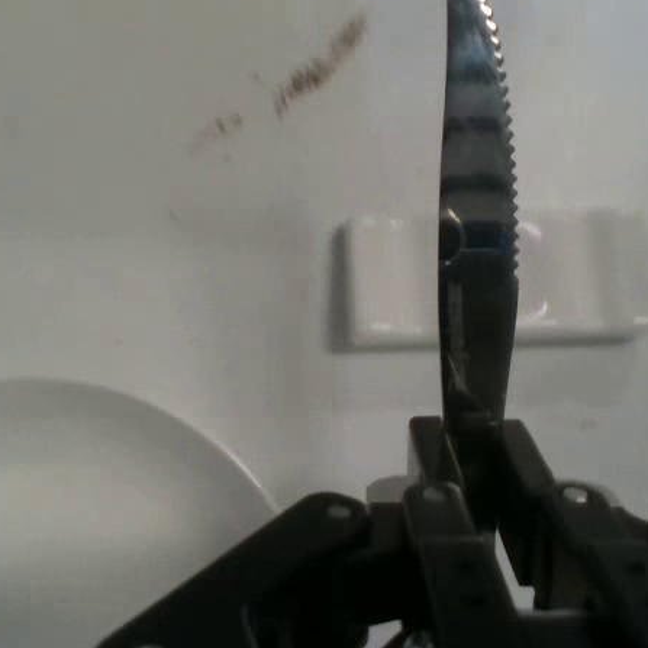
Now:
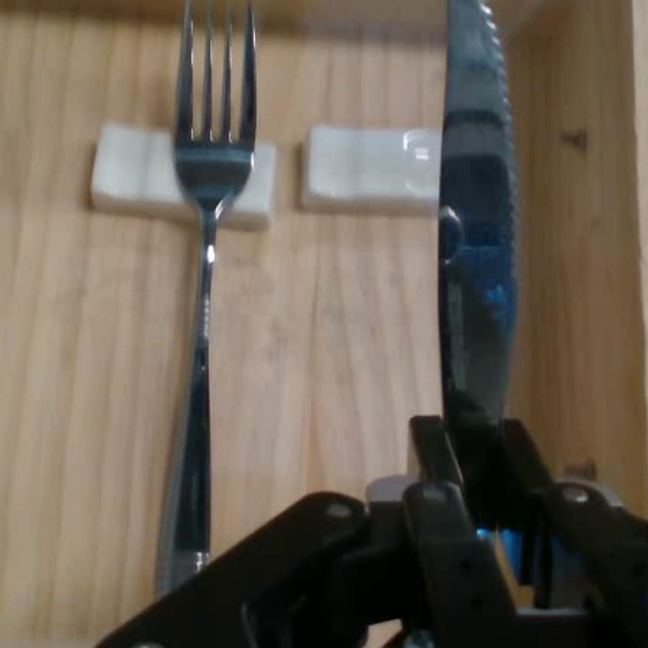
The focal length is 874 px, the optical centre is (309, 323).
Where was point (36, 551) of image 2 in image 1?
out of view
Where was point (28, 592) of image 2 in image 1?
out of view
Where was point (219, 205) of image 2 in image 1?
out of view
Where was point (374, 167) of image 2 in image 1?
out of view
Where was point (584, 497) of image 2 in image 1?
on the gripper
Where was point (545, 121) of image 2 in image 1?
out of view
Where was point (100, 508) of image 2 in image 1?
out of view
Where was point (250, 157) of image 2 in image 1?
out of view
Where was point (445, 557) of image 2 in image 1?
on the gripper
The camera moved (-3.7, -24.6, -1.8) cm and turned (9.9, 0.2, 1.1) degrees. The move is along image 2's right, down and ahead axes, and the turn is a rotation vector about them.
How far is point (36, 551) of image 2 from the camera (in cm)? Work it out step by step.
Match in image 1: out of view, so can't triangulate
Depth ≈ 33.1 cm
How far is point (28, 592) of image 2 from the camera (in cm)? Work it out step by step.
Match in image 1: out of view, so can't triangulate
Depth ≈ 32.7 cm
